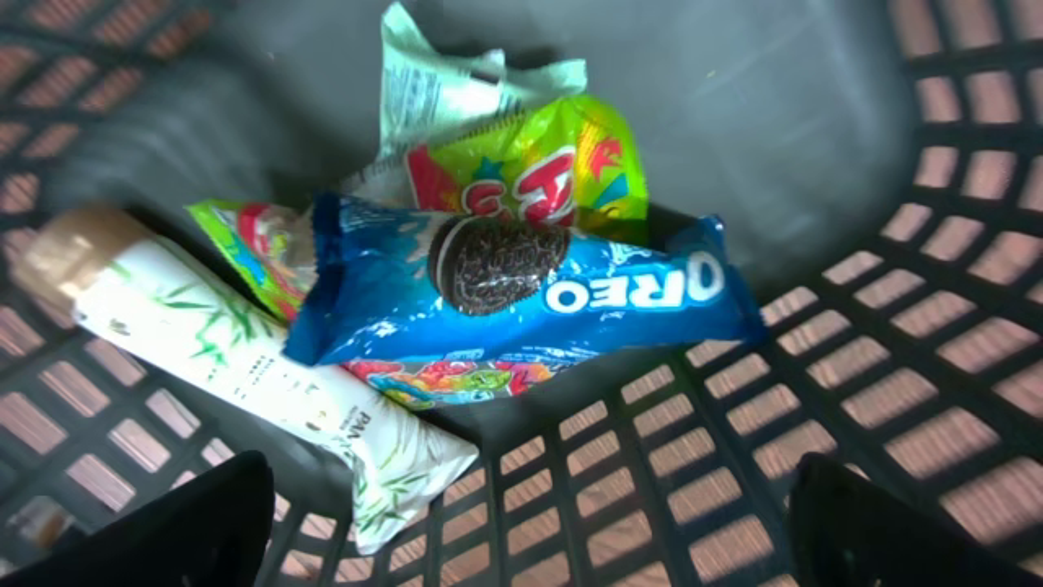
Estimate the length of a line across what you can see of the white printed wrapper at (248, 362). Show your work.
Actual size ≈ 17.8 cm
Endpoints: (117, 255), (424, 505)
Size in pixels = sqrt((424 - 117)^2 + (505 - 255)^2) = 396 px
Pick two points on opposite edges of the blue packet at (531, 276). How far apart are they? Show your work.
Actual size ≈ 15.8 cm
Endpoints: (318, 278), (738, 276)
Size in pixels = sqrt((738 - 318)^2 + (278 - 276)^2) = 420 px
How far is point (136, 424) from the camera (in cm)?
23.7
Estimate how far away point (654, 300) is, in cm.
19.2
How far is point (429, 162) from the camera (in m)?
0.200
